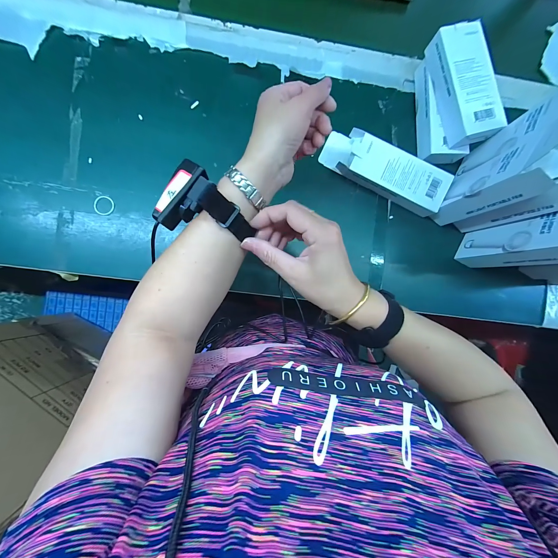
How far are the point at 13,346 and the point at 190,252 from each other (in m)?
0.532

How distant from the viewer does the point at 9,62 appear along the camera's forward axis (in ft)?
1.267

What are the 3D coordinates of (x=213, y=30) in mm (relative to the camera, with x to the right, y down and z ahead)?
(-110, -414, 409)

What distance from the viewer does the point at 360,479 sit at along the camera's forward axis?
0.149 metres

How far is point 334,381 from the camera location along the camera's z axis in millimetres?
208

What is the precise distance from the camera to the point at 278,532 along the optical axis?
0.124m

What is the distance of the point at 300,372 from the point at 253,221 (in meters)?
0.157

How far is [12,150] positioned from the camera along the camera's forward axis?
0.391m

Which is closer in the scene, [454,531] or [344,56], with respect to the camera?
[454,531]

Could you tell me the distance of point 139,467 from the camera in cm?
15.3

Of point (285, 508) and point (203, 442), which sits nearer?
point (285, 508)

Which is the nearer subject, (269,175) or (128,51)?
(269,175)

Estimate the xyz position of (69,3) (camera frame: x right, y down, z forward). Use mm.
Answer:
(-334, -439, 391)

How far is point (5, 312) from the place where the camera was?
1073 mm

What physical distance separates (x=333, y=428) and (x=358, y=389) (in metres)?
0.045

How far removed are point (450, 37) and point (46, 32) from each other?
2.039 ft

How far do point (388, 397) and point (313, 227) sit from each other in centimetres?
16.1

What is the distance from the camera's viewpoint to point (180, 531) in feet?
0.393

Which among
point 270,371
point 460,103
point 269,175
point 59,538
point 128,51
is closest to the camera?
point 59,538

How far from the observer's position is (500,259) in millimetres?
371

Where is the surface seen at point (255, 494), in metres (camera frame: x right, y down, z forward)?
(-0.013, 0.118, 0.135)

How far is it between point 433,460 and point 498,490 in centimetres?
4.5

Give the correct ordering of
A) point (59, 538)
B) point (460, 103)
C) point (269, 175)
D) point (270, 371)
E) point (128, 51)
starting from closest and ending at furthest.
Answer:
1. point (59, 538)
2. point (270, 371)
3. point (269, 175)
4. point (460, 103)
5. point (128, 51)
